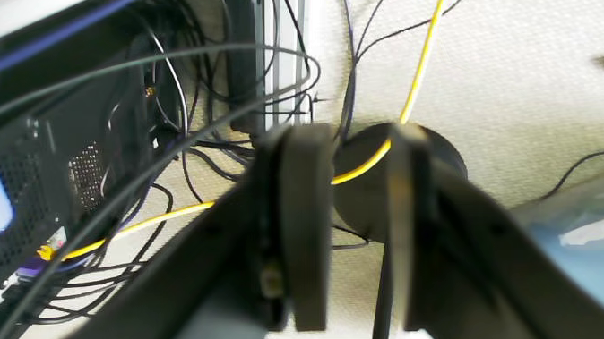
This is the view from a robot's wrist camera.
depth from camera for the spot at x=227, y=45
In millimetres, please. Approximately 637 millimetres
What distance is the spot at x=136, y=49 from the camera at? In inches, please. Approximately 24.2 inches
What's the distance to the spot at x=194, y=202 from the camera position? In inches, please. Approximately 32.9 inches
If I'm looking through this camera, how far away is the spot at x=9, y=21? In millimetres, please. Approximately 173 millimetres
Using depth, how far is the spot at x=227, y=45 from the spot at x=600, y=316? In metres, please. Approximately 0.617 metres
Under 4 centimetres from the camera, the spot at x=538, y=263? No
